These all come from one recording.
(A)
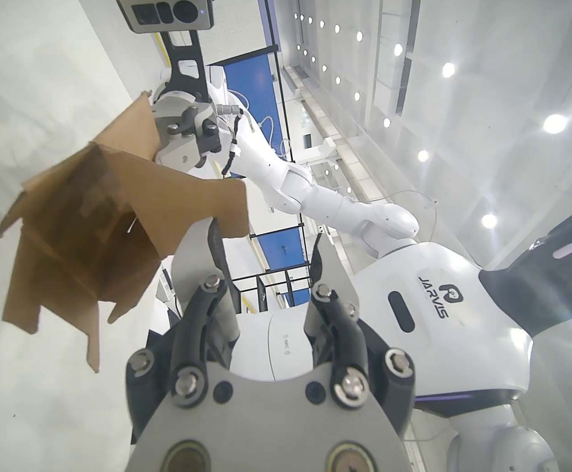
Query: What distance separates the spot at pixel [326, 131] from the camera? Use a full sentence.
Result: In this image, the depth of the spot at pixel [326, 131] is roughly 608 centimetres.
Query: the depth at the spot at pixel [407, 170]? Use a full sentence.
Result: The spot at pixel [407, 170] is at a depth of 461 centimetres.
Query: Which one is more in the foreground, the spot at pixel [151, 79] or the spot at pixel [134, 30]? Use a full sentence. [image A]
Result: Comparing the spot at pixel [151, 79] with the spot at pixel [134, 30], the nearer to the camera is the spot at pixel [134, 30].
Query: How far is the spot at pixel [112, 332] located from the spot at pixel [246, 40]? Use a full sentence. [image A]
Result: The Euclidean distance from the spot at pixel [112, 332] to the spot at pixel [246, 40] measures 301 centimetres.
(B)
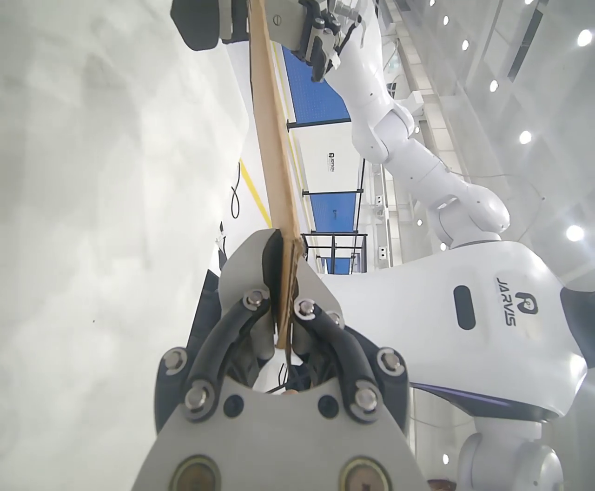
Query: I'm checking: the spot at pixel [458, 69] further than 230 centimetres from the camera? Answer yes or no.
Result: Yes
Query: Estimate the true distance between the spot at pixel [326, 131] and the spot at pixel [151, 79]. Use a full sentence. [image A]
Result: Taking depth into account, the spot at pixel [326, 131] and the spot at pixel [151, 79] are 504 centimetres apart.
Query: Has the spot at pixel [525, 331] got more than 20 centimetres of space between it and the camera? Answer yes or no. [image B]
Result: Yes
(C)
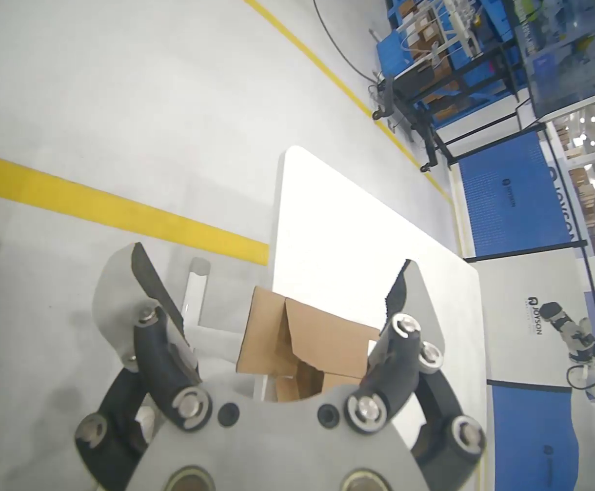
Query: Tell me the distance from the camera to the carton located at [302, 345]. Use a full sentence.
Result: The camera sees the carton located at [302, 345] at a depth of 23 centimetres.
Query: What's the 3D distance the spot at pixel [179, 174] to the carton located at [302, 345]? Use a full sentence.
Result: The straight-line distance between the spot at pixel [179, 174] and the carton located at [302, 345] is 83 centimetres.
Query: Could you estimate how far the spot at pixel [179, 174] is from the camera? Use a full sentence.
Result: Seen from the camera, the spot at pixel [179, 174] lies at a depth of 83 centimetres.
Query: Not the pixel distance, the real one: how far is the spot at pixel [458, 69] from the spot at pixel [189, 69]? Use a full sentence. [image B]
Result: The straight-line distance between the spot at pixel [458, 69] and the spot at pixel [189, 69] is 627 centimetres.
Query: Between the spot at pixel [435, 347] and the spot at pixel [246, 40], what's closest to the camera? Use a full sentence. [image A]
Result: From the camera's viewpoint, the closer of the spot at pixel [435, 347] and the spot at pixel [246, 40] is the spot at pixel [435, 347].
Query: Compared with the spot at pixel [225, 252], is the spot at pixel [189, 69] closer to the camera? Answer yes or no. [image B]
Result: Yes
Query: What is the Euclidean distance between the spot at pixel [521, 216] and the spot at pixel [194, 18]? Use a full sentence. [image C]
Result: Between the spot at pixel [521, 216] and the spot at pixel [194, 18], the distance is 370 centimetres.
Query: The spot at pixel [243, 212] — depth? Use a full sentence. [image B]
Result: The camera depth at the spot at pixel [243, 212] is 199 centimetres.
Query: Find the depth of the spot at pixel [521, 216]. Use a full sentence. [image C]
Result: The range from the camera to the spot at pixel [521, 216] is 282 centimetres.
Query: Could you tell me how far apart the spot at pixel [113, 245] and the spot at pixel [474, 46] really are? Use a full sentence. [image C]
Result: The segment joining the spot at pixel [113, 245] and the spot at pixel [474, 46] has a length of 302 centimetres.
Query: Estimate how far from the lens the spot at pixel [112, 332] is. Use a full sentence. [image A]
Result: The spot at pixel [112, 332] has a depth from the camera of 30 centimetres.
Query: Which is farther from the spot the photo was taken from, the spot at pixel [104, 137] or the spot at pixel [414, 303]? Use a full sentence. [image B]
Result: Comparing the spot at pixel [104, 137] with the spot at pixel [414, 303], the object at greater depth is the spot at pixel [414, 303].
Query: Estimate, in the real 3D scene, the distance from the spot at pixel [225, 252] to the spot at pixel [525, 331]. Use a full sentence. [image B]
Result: The vector from the spot at pixel [225, 252] to the spot at pixel [525, 331] has a length of 162 centimetres.
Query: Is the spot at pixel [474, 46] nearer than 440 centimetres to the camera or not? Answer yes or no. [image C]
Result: Yes
